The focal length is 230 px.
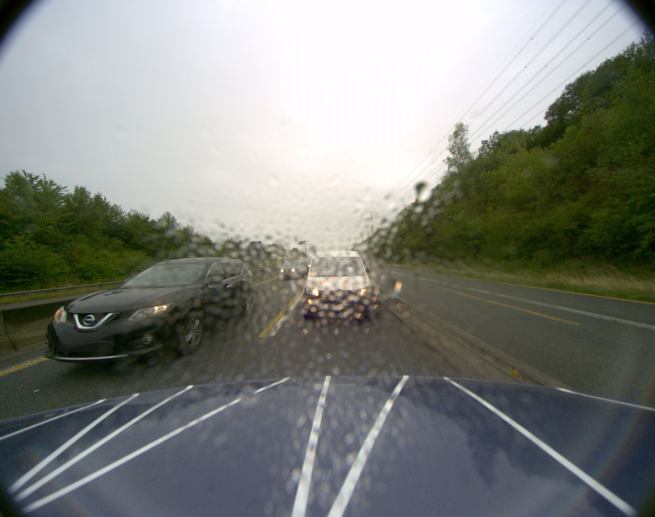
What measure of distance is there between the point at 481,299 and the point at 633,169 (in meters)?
10.3

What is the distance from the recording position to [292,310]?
7.58m

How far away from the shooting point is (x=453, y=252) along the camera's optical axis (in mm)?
23898

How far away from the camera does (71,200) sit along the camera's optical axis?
3088 centimetres

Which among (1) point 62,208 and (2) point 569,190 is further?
(1) point 62,208

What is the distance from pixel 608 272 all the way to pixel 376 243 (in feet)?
201

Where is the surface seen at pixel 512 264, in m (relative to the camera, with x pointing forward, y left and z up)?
(15.80, -12.64, -0.27)

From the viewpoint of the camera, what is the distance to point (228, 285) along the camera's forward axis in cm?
554

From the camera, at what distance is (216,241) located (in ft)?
236

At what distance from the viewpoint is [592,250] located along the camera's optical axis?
11.9 m

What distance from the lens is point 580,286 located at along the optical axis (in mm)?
9315

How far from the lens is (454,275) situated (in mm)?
17603

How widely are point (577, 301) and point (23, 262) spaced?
37199 mm

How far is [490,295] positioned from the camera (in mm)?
8876

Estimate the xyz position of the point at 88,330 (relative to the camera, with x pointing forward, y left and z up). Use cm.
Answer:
(305, 319, -93)

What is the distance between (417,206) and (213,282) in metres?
48.4

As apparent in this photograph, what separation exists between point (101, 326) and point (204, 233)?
75727mm

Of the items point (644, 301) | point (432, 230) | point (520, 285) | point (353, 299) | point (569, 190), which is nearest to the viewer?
point (353, 299)

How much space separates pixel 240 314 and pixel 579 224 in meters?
17.2

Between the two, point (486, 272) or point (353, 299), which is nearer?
point (353, 299)

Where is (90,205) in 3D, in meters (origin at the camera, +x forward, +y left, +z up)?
(33.39, 34.63, 8.05)

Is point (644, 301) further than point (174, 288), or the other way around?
point (644, 301)

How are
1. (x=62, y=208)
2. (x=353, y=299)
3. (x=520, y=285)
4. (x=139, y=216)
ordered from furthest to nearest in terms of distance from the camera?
(x=139, y=216), (x=62, y=208), (x=520, y=285), (x=353, y=299)
